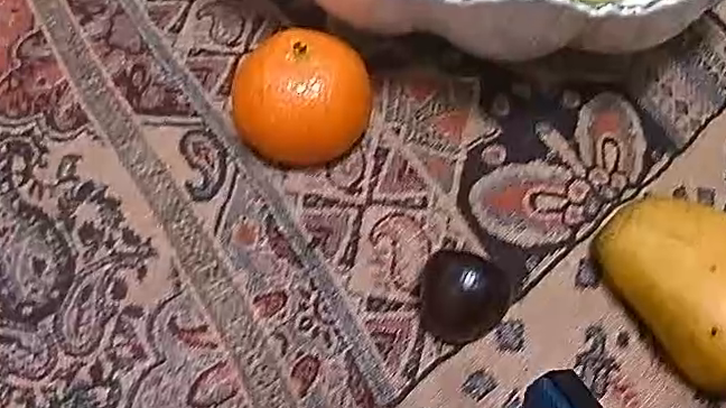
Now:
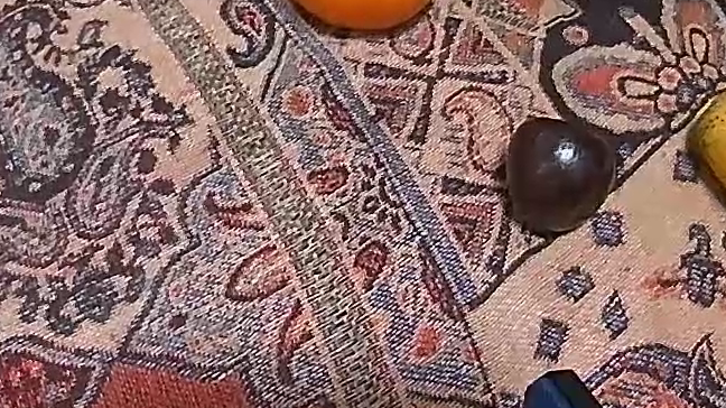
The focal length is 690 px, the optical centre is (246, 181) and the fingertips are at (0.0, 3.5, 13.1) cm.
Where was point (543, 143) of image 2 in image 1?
[450, 273]
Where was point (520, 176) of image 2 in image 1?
[431, 297]
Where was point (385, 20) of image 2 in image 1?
[321, 156]
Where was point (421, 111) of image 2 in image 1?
[351, 237]
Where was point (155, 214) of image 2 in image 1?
[128, 335]
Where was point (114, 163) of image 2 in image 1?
[93, 290]
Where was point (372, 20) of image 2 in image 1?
[309, 157]
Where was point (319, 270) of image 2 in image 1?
[263, 381]
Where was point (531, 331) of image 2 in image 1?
out of view
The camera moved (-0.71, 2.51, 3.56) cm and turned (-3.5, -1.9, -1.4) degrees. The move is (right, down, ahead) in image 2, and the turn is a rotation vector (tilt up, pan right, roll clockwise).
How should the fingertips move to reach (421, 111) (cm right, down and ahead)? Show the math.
In image 1: (351, 237)
Lens distortion: small
Corrected for the turn = (351, 237) rotated by (3.5, 1.9, 1.4) degrees = (373, 198)
Parallax in y = 198 - 111 = 87 px
Pixels from centre = 198 - 181 = 17 px
Depth = (focal length · move down - pixels from centre · move ahead) / parallax = (690 · 2.51 - 17 · 3.56) / 87 = (1731.9 - 60.52) / 87 = 1671.38 / 87 = 19.2 cm
Right of the camera = (x - centre x) · depth / focal length = (421 - 246) · 19.2 / 690 = 4.9 cm
Down from the camera = (y - centre y) · depth / focal length = (111 - 181) · 19.2 / 690 = -1.9 cm
Offset = (right, down, depth) - fingertips = (4.9, -1.9, 19.2) - (0.0, 3.5, 13.1) = (4.9, -5.4, 6.1) cm
Would the fingertips close on that exact spot? no
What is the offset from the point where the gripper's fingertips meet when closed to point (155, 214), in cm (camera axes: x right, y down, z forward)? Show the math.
In image 1: (128, 335)
Lens distortion: small
Corrected for the turn = (128, 335) rotated by (3.5, 1.9, 1.4) degrees = (149, 288)
Parallax in y = 288 - 214 = 74 px
Pixels from centre = 288 - 181 = 107 px
Depth = (focal length · move down - pixels from centre · move ahead) / parallax = (690 · 2.51 - 107 · 3.56) / 74 = (1731.9 - 380.92) / 74 = 1350.98 / 74 = 18.3 cm
Right of the camera = (x - centre x) · depth / focal length = (155 - 246) · 18.3 / 690 = -2.4 cm
Down from the camera = (y - centre y) · depth / focal length = (214 - 181) · 18.3 / 690 = 0.9 cm
Offset = (right, down, depth) - fingertips = (-2.4, 0.9, 18.3) - (0.0, 3.5, 13.1) = (-2.4, -2.6, 5.2) cm
Would the fingertips close on that exact spot? no
